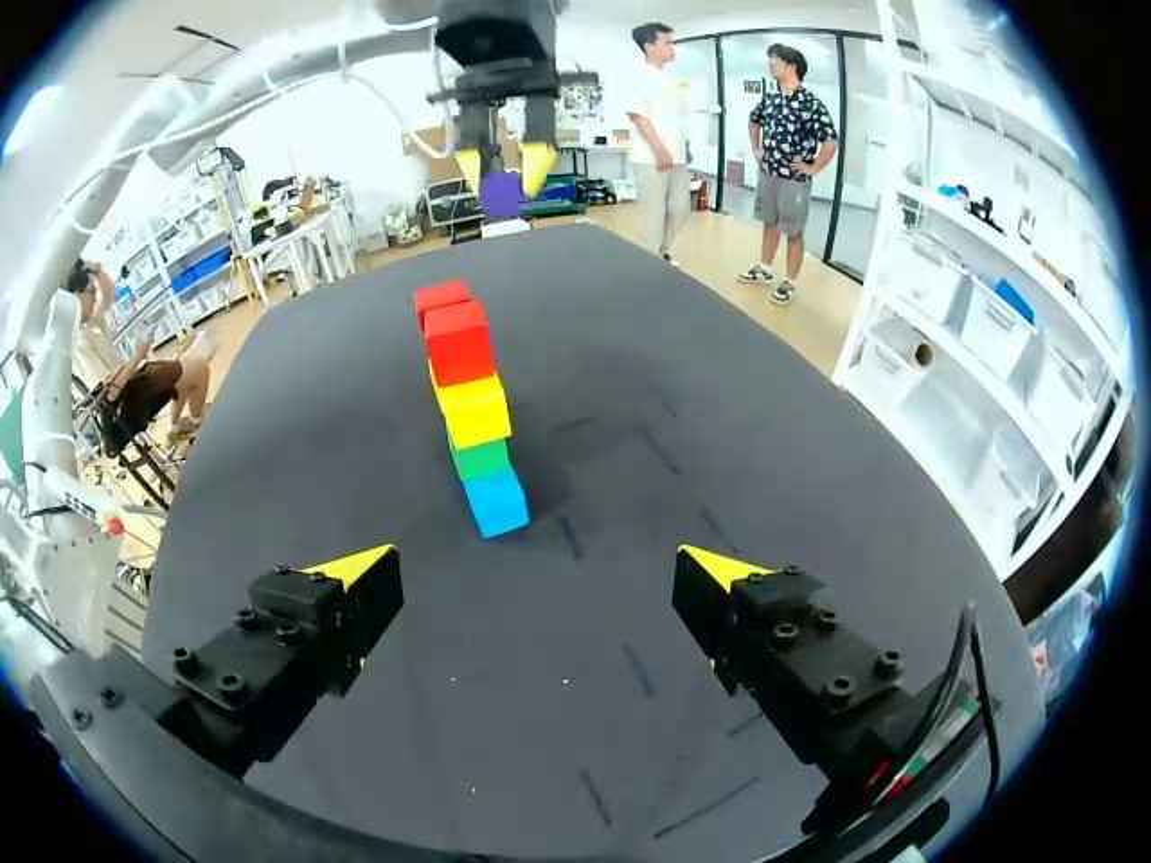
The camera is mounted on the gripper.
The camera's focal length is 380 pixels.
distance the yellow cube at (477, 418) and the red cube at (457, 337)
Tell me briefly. The distance is about 40 millimetres.
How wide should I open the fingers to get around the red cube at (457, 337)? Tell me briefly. Looks like 31 millimetres.
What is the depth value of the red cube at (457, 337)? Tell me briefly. It's 170 millimetres away.
